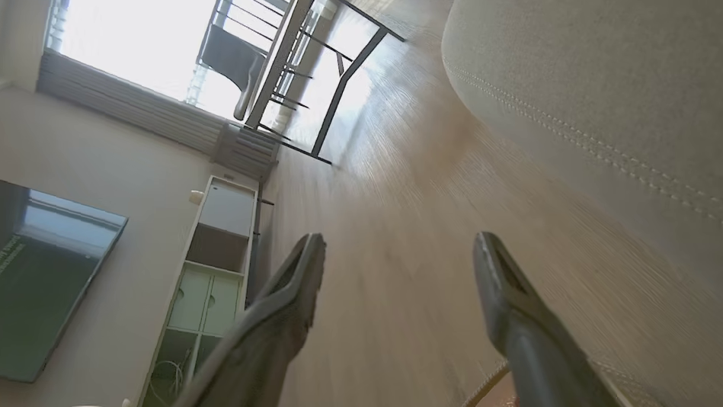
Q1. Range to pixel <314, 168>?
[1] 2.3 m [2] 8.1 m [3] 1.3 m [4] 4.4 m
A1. 1

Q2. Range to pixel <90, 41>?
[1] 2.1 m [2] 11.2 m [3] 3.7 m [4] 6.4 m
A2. 3

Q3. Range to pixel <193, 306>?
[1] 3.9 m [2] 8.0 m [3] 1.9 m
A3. 3

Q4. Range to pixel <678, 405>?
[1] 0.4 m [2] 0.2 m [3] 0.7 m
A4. 1

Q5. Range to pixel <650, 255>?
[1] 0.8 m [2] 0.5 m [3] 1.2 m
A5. 2

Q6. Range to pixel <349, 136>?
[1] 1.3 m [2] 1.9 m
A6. 2

